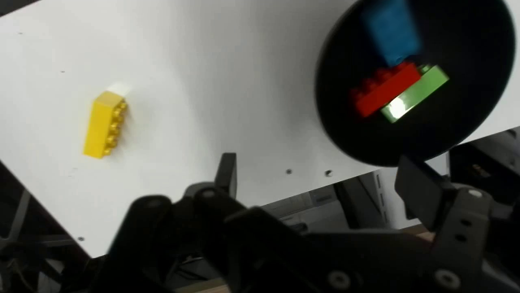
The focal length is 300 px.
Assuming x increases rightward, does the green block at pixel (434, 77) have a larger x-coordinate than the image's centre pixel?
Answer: Yes
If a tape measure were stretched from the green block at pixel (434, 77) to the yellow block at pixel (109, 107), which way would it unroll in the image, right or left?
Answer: Left
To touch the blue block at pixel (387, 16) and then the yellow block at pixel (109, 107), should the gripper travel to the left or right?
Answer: Left
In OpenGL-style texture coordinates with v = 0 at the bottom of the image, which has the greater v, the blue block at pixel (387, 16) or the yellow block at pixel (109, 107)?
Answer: The blue block
